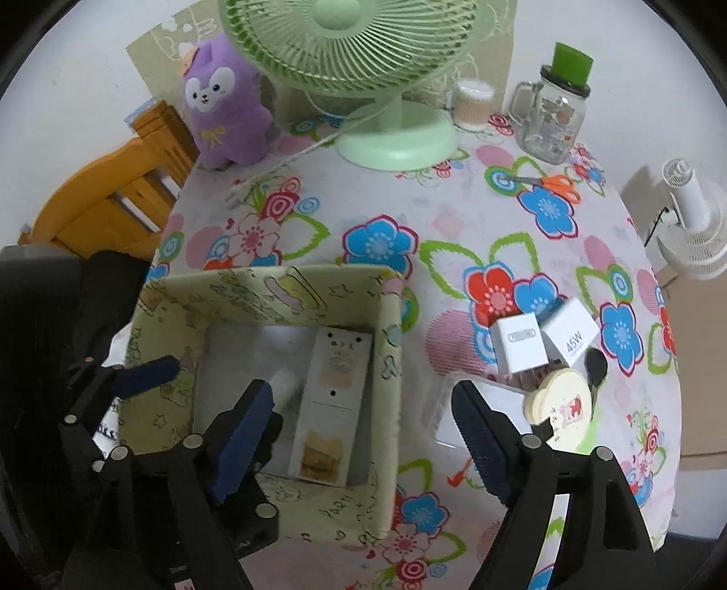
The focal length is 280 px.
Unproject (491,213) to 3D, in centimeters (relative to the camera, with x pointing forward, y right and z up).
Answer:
(27.4, 14.5, 10.8)

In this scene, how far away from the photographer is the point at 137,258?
658 mm

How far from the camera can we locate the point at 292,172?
13.18 inches

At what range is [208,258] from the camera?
0.984 ft

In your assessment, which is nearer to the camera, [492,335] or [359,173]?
[492,335]

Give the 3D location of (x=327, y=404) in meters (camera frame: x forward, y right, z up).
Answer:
(0.195, -0.024, -0.068)

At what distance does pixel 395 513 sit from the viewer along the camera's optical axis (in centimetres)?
18.4

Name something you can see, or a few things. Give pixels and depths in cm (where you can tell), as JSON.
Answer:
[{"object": "green lid", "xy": [572, 65]}, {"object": "purple plush toy", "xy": [225, 109], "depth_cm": 27.2}, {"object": "round cream-coloured disc", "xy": [561, 406], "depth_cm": 16.7}, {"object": "green desk fan", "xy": [391, 136], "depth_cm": 31.0}]

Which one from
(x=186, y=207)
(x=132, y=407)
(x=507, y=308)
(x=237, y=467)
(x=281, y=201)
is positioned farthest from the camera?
(x=186, y=207)

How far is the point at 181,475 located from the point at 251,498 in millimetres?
38

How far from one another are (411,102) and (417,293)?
322 millimetres

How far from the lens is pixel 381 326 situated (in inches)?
5.71

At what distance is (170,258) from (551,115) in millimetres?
542

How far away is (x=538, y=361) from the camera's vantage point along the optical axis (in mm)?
191

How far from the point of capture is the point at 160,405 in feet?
0.582

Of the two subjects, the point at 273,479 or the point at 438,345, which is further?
the point at 438,345

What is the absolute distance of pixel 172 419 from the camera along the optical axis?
0.616 feet

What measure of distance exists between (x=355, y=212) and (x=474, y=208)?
13.3 cm
